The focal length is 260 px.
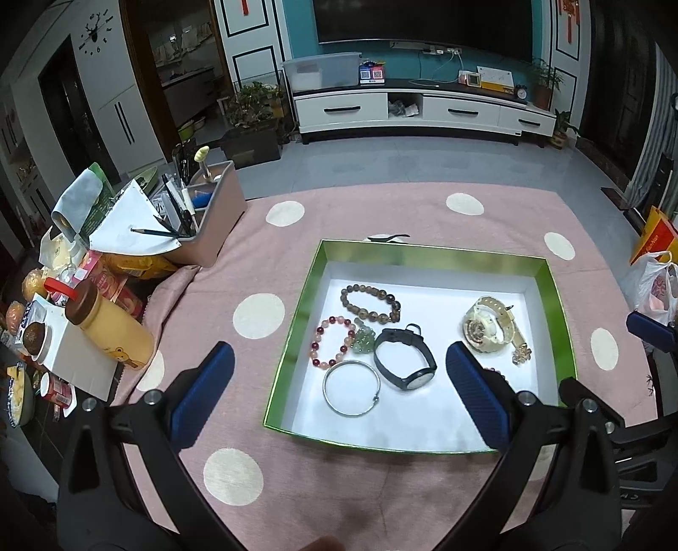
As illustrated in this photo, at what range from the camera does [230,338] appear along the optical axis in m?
0.302

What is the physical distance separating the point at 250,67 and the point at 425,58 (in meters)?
1.295

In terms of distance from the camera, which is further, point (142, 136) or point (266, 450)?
point (142, 136)

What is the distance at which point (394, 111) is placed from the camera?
1515mm

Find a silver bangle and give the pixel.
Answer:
[351, 388]

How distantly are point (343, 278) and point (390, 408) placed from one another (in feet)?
0.563

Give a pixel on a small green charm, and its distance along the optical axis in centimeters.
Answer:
[364, 339], 27.4 centimeters

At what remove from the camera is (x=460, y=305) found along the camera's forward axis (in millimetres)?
295

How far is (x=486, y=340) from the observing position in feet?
0.763

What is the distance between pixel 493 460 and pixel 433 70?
7.106 ft

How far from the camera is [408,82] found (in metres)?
1.422

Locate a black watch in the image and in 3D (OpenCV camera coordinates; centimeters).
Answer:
[405, 358], at (7.2, 9.7, 26.4)

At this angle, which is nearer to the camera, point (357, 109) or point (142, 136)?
point (357, 109)

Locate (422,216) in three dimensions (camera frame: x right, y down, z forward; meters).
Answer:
(0.138, -0.086, 0.411)

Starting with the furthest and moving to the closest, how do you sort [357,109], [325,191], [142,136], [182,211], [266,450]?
[142,136] > [357,109] > [325,191] > [182,211] > [266,450]

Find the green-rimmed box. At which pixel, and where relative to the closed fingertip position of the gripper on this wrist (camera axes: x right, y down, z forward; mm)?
[297, 318], offset (-38, 11, 103)

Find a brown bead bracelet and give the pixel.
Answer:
[371,303]

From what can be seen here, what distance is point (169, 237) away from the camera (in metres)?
0.333

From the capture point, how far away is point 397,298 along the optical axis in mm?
314

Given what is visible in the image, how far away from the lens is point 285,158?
1.585 meters

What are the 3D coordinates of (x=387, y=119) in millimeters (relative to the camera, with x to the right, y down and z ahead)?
(327, -996, 1517)

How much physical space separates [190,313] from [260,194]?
3.694 ft
